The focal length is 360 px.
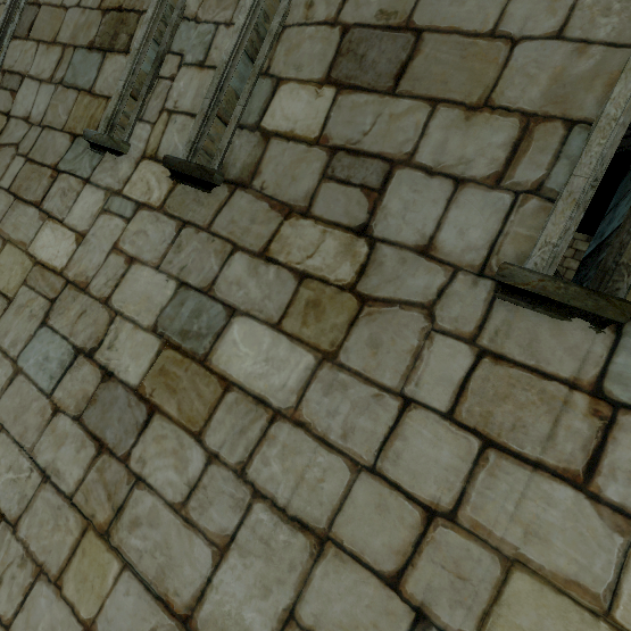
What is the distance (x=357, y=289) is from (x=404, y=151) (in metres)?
0.76

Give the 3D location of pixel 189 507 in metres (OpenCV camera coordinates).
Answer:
(-0.63, 0.96, 1.77)

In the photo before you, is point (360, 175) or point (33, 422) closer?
point (360, 175)

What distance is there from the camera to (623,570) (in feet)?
4.21

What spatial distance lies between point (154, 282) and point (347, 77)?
1.68m

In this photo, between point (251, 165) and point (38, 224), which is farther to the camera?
point (38, 224)

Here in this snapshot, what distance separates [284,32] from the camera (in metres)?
2.35

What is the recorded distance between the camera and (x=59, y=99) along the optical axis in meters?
3.19

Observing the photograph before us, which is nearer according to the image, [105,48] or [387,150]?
[387,150]

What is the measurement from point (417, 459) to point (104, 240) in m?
2.46

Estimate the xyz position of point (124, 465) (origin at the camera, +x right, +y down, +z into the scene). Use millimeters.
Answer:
(-1062, 834, 1953)

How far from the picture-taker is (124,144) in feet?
8.86

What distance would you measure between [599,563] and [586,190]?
4.75ft

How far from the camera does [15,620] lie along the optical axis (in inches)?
73.1

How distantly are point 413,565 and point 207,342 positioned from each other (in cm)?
143

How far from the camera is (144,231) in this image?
2.44m

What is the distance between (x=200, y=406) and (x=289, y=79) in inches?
80.1

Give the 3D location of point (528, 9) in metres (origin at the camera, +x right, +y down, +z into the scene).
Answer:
(1.01, -1.46, 1.82)

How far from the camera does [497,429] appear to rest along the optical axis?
151 cm

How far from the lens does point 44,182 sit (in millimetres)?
2951

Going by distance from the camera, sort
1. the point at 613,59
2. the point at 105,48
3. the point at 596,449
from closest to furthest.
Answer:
the point at 596,449 → the point at 613,59 → the point at 105,48

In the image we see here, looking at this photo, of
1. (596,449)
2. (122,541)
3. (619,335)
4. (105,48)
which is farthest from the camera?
(105,48)

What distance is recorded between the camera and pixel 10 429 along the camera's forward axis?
227cm
